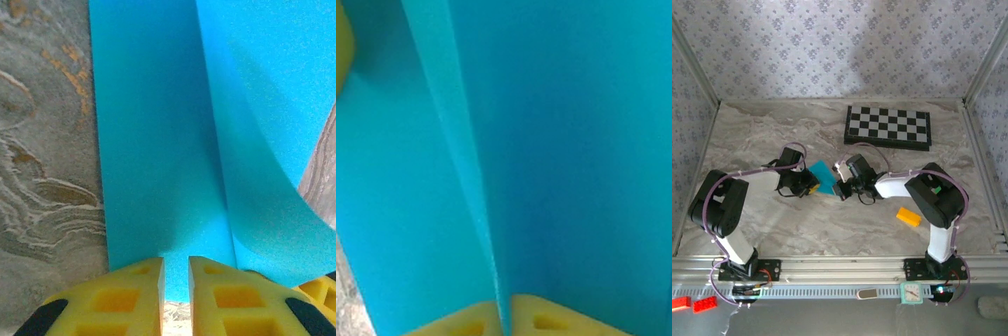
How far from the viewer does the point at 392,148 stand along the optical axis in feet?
0.38

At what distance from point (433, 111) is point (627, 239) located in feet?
0.15

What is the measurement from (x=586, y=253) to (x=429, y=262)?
0.03m

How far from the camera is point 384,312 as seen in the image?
0.11 meters

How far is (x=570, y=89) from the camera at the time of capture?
103 mm

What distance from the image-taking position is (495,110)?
0.11 metres

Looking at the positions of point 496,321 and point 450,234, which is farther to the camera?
point 450,234

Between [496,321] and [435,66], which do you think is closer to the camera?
[496,321]

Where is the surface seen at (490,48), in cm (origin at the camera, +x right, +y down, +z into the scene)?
(-0.3, -2.4, 11.1)

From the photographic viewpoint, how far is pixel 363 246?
11.5 cm

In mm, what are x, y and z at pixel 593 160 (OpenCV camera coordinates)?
(16, -1, 100)

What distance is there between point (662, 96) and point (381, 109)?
58mm

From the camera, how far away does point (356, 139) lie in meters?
0.12

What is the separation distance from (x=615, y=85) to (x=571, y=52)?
0.01m

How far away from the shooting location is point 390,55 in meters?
0.12

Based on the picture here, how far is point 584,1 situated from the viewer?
0.10m

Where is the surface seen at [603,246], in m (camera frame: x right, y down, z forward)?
(0.017, 0.013, 0.097)

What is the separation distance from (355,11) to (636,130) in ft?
0.23

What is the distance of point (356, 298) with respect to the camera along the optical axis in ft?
0.38

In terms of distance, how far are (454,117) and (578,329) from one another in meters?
0.05

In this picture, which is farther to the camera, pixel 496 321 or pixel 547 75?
pixel 547 75
